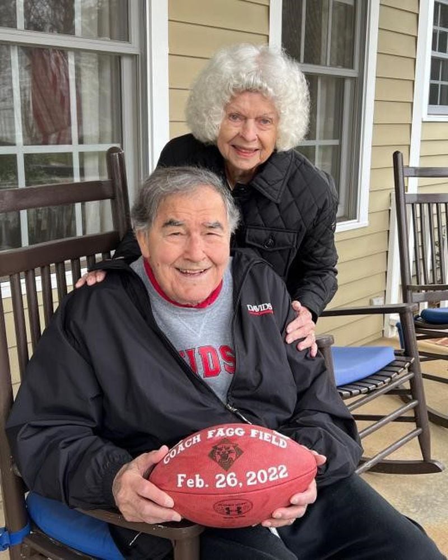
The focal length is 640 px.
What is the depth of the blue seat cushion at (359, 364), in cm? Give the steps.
Endpoints: (332, 358), (395, 358)
True size ~ 24.6 cm
Size in pixels = 395 - 332 = 63 px
Depth = focal length * true size / size in pixels = 640 * 24.6 / 63 = 249.9 cm
